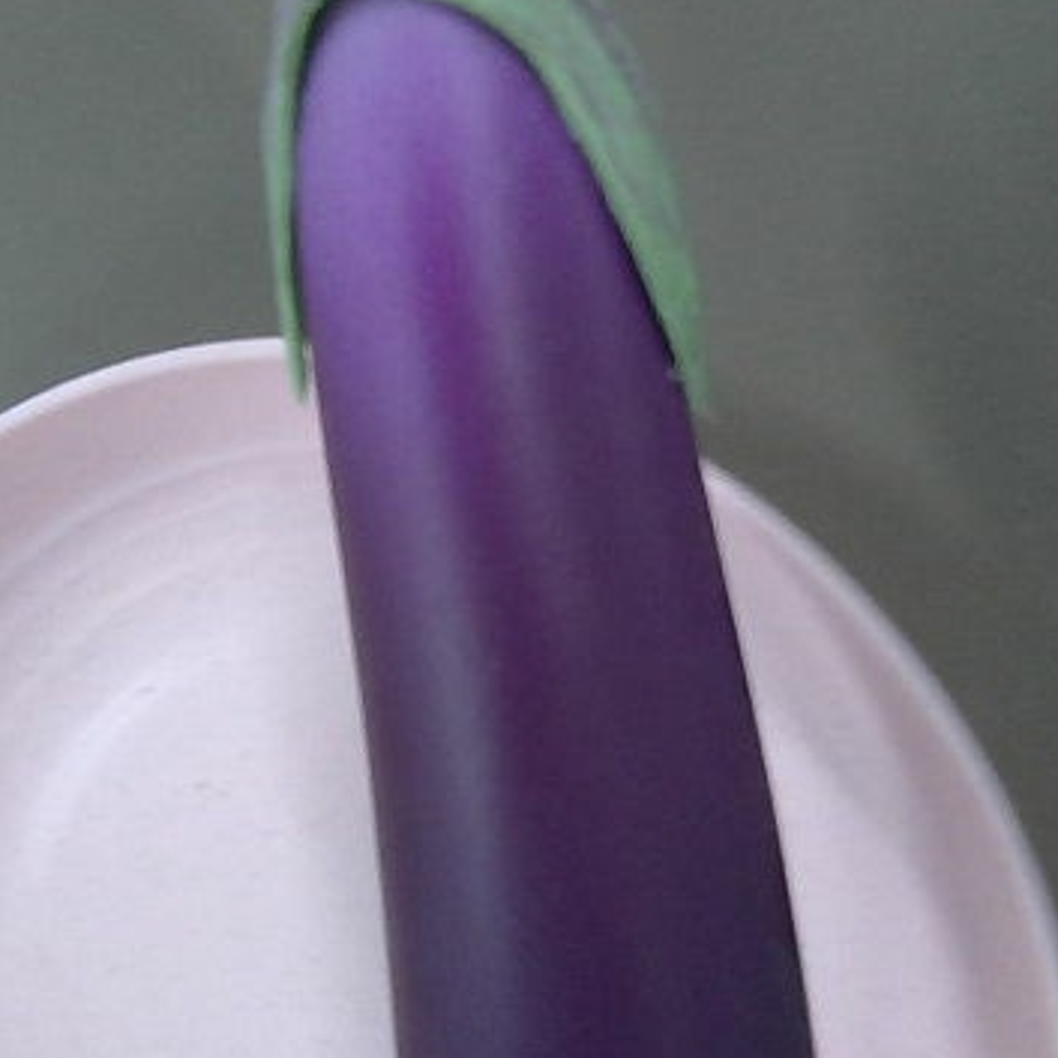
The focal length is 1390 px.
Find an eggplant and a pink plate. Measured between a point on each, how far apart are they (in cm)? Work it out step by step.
Eggplant: at (549, 855), depth: about 9.1 cm
Pink plate: at (13, 915), depth: about 23.7 cm
Gap across the image: about 9.6 cm
Depth gap = 23.7 - 9.1 = 14.6 cm
Distance = sqrt(gap across the image^2 + depth gap^2) = sqrt(9.6^2 + 14.6^2) = 17.5 cm
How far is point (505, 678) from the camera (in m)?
0.093
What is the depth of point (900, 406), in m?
0.210
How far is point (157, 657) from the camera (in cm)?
23.0
